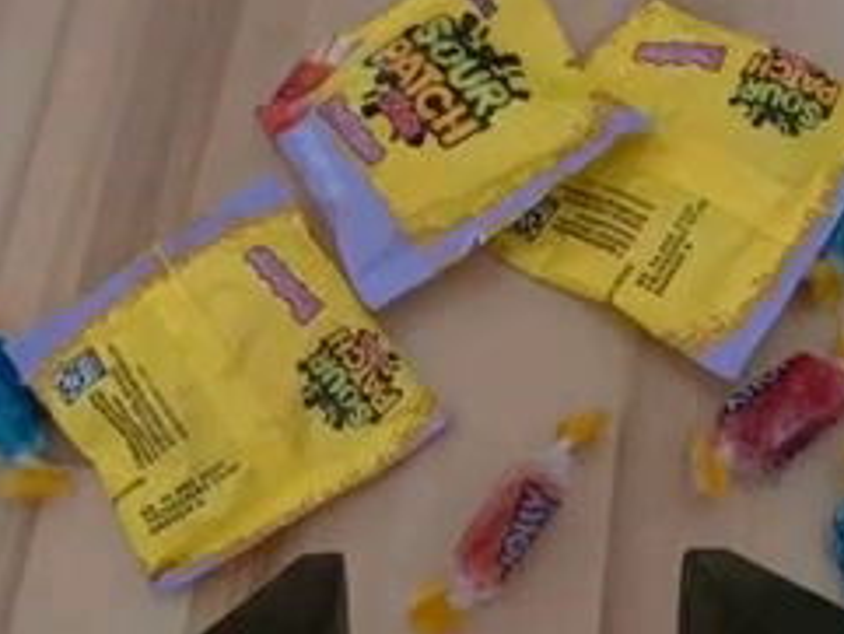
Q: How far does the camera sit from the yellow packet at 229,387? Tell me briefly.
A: Close to 0.263 meters.
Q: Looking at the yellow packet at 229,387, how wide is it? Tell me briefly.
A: 0.072 meters, roughly.
